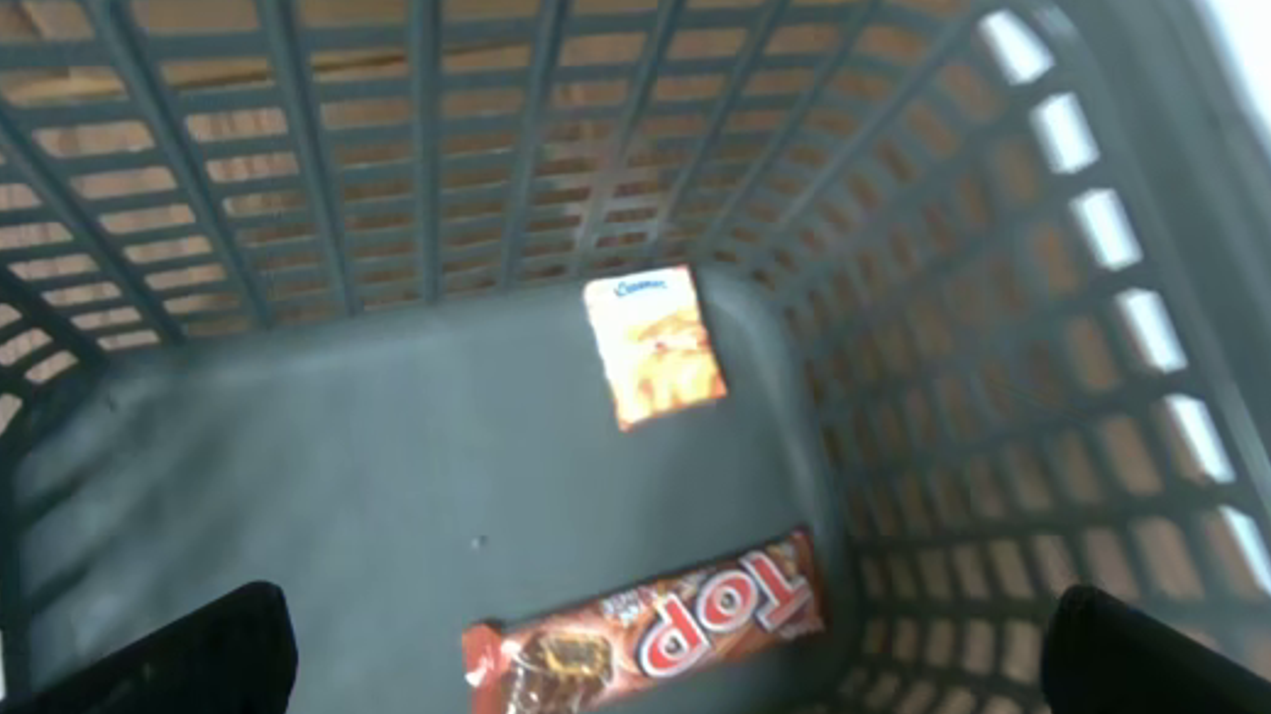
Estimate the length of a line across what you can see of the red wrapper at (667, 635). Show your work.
Real size ~ 16.9 cm
Endpoints: (471, 693), (816, 592)
Apparent size = sqrt((816 - 471)**2 + (693 - 592)**2) = 359 px
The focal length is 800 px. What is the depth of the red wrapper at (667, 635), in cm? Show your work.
Depth = focal length * real size / apparent size = 800 * 16.9 / 359 = 37.7 cm
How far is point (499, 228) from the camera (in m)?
0.335
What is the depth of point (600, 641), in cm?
35.7
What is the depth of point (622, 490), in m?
0.393
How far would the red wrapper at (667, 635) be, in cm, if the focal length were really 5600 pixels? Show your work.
Depth = focal length * real size / apparent size = 5600 * 16.9 / 359 = 263.6 cm
